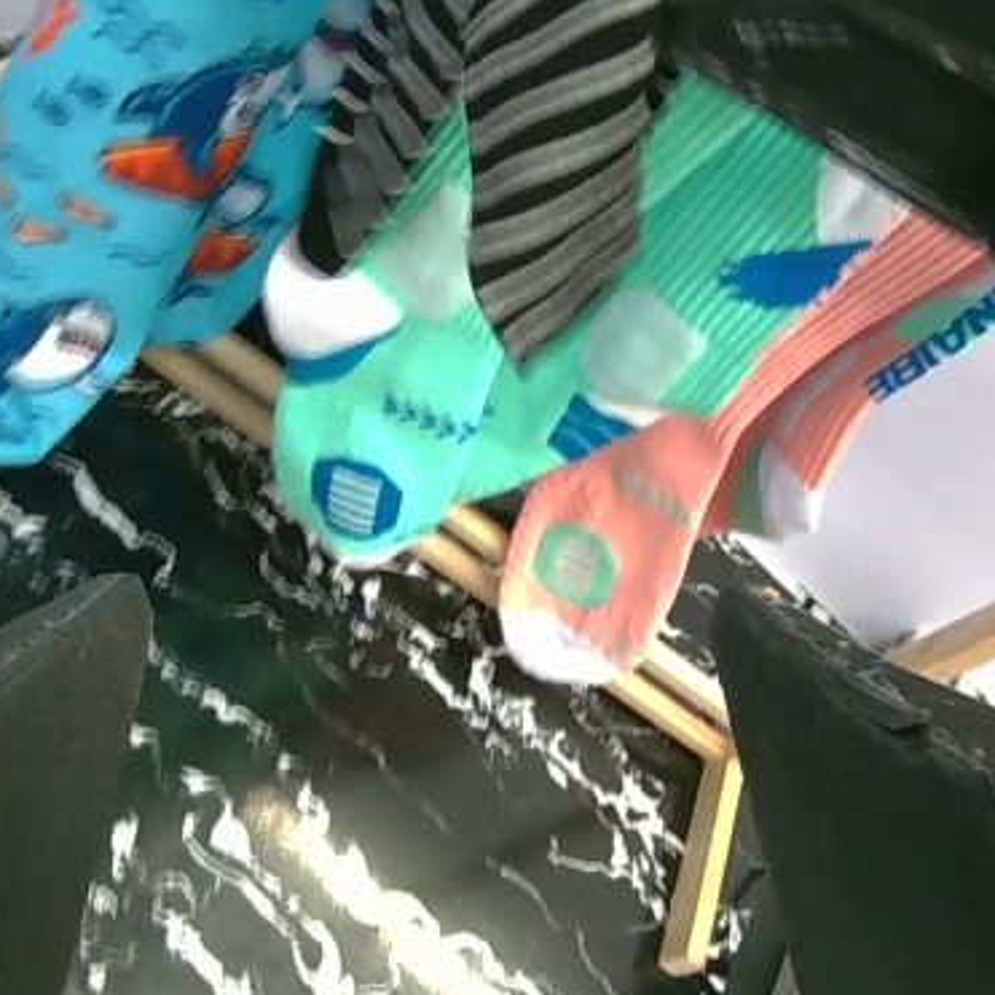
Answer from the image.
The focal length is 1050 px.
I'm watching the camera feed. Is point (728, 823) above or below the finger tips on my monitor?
below
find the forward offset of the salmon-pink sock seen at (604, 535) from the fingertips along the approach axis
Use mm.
approx. 245mm
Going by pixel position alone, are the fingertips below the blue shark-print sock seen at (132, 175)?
yes
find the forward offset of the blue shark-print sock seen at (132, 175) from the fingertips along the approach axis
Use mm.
approx. 272mm
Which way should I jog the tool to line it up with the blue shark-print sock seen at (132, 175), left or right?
left
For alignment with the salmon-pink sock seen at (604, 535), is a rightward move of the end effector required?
yes
